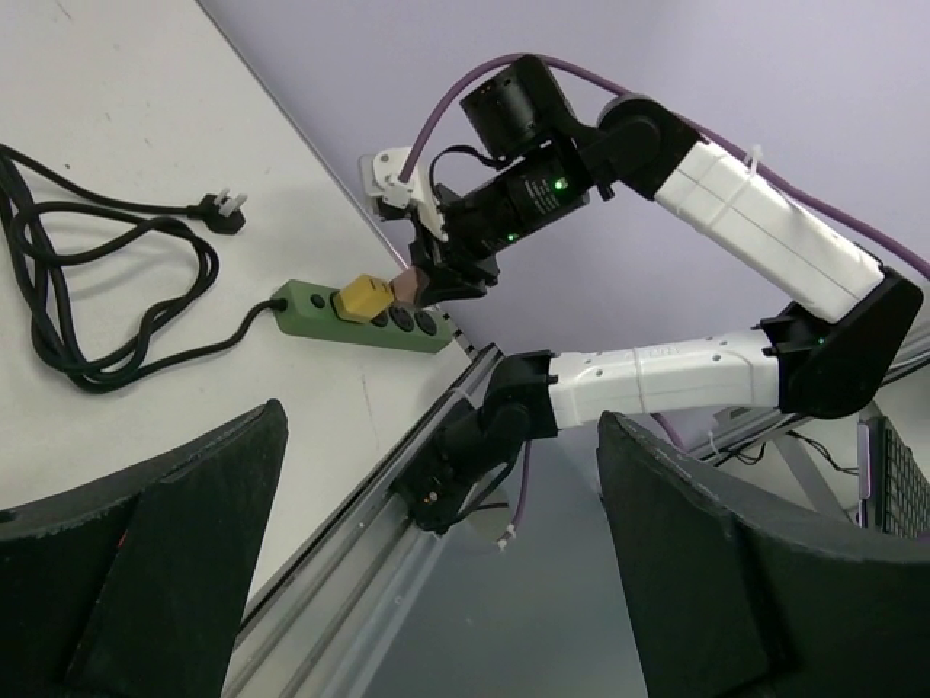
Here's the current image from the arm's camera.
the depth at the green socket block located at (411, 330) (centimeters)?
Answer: 65.8 centimeters
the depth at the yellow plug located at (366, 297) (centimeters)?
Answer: 54.4 centimeters
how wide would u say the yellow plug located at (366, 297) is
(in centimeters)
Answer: 5.6 centimeters
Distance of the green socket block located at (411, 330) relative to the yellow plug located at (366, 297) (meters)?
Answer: 0.122 meters
